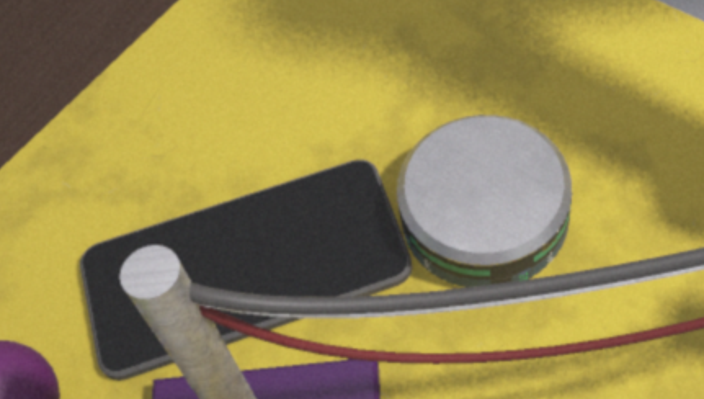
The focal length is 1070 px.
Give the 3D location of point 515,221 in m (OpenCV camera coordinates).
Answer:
(0.077, 0.010, 0.498)

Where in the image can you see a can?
[484,200]

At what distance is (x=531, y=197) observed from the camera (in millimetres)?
504

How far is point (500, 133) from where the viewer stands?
0.524 m

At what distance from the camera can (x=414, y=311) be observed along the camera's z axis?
1.168ft

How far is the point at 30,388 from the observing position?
1.573 feet

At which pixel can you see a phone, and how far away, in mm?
[253, 252], 539 mm

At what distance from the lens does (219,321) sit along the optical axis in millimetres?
356

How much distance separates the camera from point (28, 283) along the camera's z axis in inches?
21.87

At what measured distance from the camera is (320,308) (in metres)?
0.352

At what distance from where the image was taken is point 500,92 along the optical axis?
580 mm
